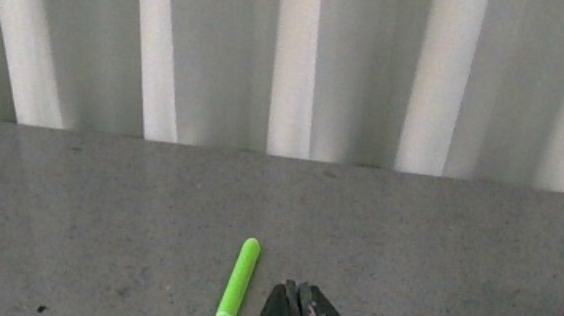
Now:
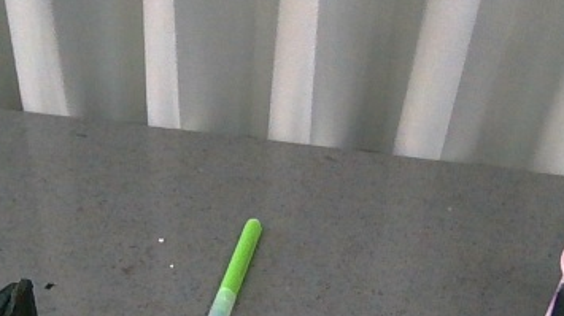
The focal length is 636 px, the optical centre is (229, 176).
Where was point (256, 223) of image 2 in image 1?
[254, 242]
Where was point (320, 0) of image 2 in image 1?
[320, 14]
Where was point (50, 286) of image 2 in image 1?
[42, 309]
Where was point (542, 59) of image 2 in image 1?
[546, 74]
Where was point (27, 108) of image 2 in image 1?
[21, 121]
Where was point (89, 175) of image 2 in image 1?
[84, 191]
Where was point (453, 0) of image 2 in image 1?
[456, 15]
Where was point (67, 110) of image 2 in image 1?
[62, 123]
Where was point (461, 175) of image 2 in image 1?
[463, 192]
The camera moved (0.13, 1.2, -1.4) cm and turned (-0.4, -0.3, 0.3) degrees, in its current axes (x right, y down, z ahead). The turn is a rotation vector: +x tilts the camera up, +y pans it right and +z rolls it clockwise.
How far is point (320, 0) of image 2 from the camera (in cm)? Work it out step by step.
Same point in image 1: (320, 14)
Lens distortion: small
Without the rotation = (320, 14) rotated by (0.4, 0.3, -0.3) degrees = (323, 9)
Shift in y = 9 - 0 = 9 px, too small to triangulate
Depth ~ 61.2 cm
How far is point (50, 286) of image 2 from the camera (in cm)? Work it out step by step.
Same point in image 1: (42, 309)
Lens distortion: small
Without the rotation = (42, 309) rotated by (0.4, 0.3, -0.3) degrees = (47, 305)
Shift in y = 305 - 286 = 19 px
Pixels from centre = 305 - 176 = 129 px
Depth = (focal length * move down - pixels from centre * move ahead) / shift = (636 * 1.2 - 129 * (-1.4)) / 19 = (763.2 - (-180.6)) / 19 = 943.8 / 19 = 49.7 cm
